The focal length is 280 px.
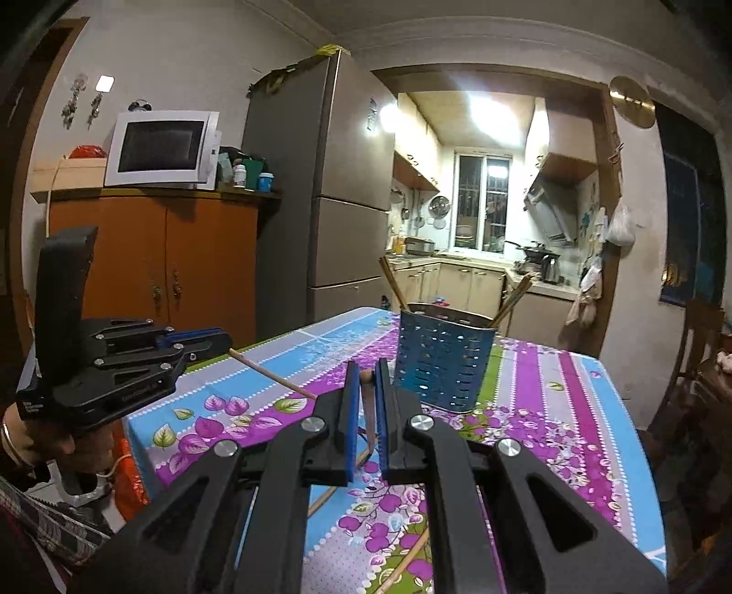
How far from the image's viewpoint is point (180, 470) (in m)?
0.221

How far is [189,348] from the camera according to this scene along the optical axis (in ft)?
0.566

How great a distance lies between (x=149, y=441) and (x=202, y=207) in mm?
815

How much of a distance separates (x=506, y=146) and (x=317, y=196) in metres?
3.139

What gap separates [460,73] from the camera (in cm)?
122.8

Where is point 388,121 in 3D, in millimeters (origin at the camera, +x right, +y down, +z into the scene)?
(106, -955, 1260)

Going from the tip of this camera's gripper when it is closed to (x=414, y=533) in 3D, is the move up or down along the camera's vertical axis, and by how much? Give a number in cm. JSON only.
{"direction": "down", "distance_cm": 18.1}

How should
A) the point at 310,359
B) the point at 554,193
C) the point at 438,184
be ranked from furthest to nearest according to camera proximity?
1. the point at 438,184
2. the point at 554,193
3. the point at 310,359

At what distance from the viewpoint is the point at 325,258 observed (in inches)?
42.79

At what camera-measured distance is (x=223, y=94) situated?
0.995 metres

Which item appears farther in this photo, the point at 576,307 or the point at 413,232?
the point at 413,232

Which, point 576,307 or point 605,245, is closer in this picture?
point 605,245

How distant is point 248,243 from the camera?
103.9 cm

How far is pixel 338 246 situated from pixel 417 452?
1.120 metres

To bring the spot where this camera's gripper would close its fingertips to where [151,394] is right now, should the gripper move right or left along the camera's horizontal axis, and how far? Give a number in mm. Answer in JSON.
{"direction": "left", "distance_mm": 131}

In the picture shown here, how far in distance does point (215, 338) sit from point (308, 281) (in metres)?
0.906

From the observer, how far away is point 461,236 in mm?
3563

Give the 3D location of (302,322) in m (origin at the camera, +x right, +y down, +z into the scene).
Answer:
(-0.273, 0.085, 1.139)

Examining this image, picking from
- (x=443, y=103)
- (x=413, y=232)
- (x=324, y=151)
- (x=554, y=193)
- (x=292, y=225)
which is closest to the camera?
(x=324, y=151)

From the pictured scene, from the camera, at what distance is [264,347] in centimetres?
57.8

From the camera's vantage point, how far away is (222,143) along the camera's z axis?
1.120m

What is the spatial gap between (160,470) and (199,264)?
2.630 feet

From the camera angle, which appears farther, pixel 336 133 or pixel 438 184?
pixel 438 184

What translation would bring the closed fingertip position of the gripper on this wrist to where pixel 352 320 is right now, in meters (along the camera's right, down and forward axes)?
(-0.047, 0.016, 0.676)

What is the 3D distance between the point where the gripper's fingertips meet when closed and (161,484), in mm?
284

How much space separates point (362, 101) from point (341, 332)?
3.431 ft

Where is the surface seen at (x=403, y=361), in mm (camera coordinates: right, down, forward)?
(55, 93, 435)
